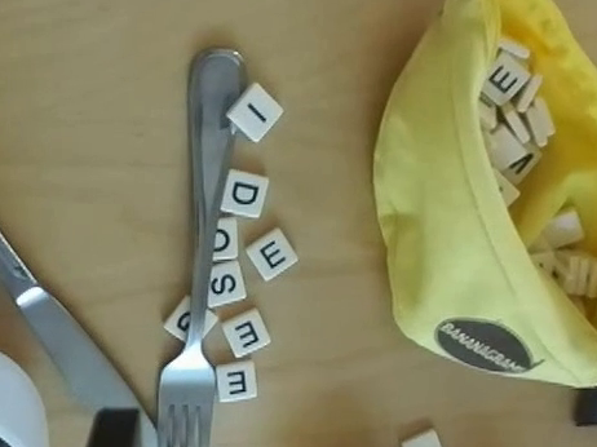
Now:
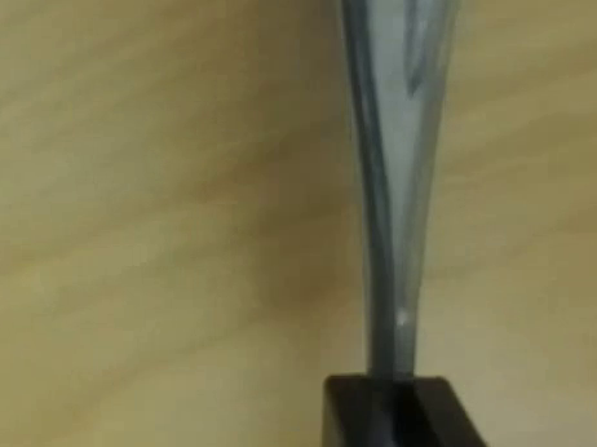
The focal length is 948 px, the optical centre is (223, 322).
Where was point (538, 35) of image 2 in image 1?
out of view
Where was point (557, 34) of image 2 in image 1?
out of view
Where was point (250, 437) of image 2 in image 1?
out of view
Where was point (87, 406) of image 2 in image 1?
out of view
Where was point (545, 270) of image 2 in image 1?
out of view
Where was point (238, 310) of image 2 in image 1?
out of view
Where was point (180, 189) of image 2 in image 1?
out of view
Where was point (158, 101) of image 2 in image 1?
out of view
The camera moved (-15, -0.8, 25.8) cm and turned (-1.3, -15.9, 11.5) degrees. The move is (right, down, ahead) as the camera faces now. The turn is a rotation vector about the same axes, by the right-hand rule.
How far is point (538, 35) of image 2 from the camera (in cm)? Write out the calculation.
Same point in image 1: out of view, so can't triangulate
Estimated depth ~ 16.3 cm
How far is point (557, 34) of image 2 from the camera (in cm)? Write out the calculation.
Same point in image 1: out of view, so can't triangulate
Estimated depth ~ 16.3 cm
